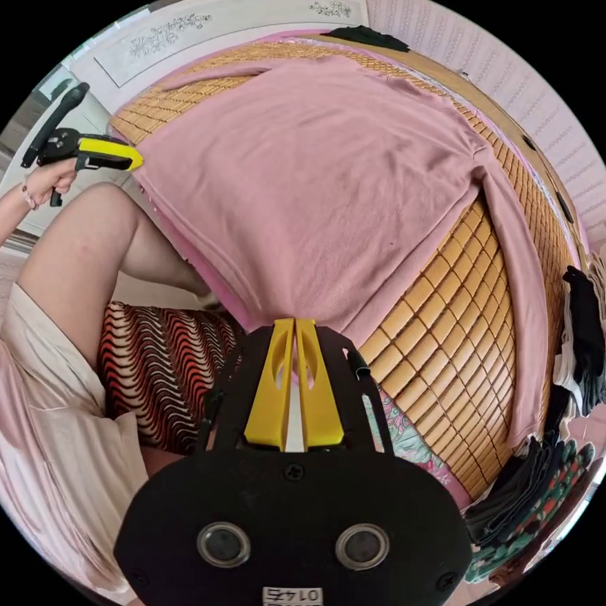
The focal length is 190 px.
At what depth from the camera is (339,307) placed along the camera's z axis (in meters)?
0.15

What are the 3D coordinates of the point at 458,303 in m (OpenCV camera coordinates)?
(0.167, -0.003, 0.169)

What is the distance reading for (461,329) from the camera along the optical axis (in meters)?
0.17

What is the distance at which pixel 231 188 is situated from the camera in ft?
0.50

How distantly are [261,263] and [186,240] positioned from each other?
0.08 metres

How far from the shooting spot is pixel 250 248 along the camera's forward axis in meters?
0.15

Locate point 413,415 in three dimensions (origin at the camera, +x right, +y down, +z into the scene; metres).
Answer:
(0.113, 0.109, 0.154)

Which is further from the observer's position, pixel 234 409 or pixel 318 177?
pixel 318 177

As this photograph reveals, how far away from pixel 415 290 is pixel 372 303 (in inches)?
2.15

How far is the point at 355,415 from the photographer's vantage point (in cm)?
6.1

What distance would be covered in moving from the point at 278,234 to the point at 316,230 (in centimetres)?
3.2

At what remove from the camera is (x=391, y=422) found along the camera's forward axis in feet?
0.51

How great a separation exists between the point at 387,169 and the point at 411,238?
0.09m

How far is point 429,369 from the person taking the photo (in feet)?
0.52

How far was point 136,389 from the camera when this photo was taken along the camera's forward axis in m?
0.16

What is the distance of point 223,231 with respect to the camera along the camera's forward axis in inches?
6.01

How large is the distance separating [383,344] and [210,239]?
17.9 centimetres

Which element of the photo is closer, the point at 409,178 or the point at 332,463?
the point at 332,463

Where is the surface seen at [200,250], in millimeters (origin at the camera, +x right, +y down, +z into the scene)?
(-91, -48, 156)

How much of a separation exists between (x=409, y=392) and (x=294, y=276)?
153mm

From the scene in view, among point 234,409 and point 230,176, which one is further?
point 230,176
